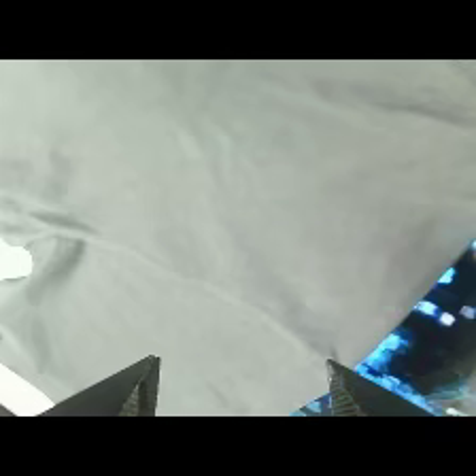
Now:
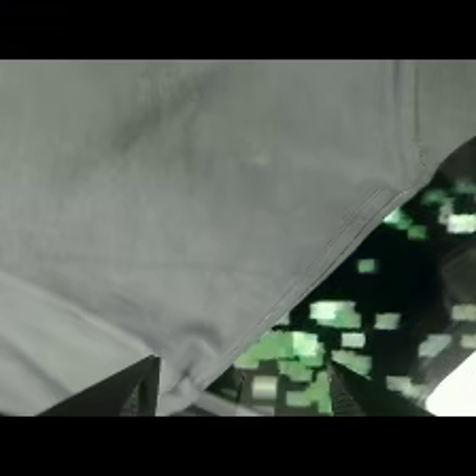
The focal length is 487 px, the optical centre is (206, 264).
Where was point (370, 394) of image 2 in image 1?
on the gripper
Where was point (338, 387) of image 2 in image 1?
on the gripper
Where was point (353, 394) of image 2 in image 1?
on the gripper
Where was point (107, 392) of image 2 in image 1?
on the gripper
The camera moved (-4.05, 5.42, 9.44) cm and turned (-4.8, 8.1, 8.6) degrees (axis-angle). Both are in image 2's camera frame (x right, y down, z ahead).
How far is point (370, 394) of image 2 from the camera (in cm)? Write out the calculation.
Same point in image 1: it moves with the camera, so can't triangulate
Depth by eye ≈ 13.1 cm
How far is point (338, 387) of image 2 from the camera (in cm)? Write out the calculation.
Same point in image 1: it moves with the camera, so can't triangulate
Depth by eye ≈ 14.6 cm
